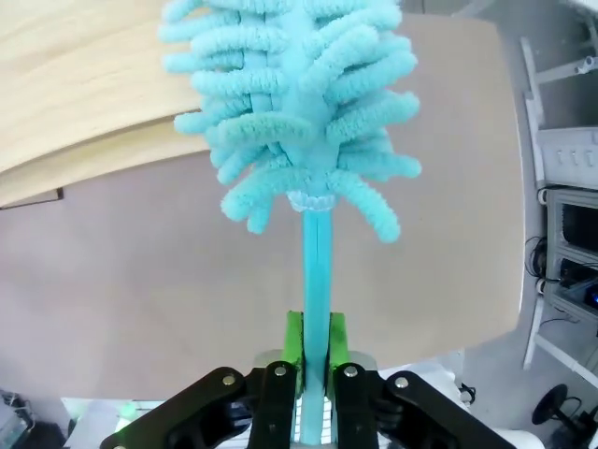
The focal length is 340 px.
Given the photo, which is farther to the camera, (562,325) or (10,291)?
(562,325)

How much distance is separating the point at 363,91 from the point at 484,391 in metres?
2.09

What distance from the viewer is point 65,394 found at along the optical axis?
53.1 cm

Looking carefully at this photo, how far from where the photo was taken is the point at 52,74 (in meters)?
0.13

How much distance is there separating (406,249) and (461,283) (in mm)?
128

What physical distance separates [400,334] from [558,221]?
1329 millimetres

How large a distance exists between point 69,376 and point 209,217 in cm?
45.4

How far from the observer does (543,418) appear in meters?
1.65

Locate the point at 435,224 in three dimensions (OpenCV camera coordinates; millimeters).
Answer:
(221, -12, 511)

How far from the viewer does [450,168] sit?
49.5cm

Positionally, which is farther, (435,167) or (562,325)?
(562,325)

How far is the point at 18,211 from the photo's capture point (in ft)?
1.51

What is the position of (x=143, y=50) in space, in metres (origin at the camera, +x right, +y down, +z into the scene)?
(-0.073, -0.086, 0.131)

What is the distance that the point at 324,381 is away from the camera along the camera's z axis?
0.12m

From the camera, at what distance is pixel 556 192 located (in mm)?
1257

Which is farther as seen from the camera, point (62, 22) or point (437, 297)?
point (437, 297)

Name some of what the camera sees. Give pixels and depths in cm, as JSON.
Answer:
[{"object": "top board", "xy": [76, 84], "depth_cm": 13.1}]

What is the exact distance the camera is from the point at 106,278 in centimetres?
49.3
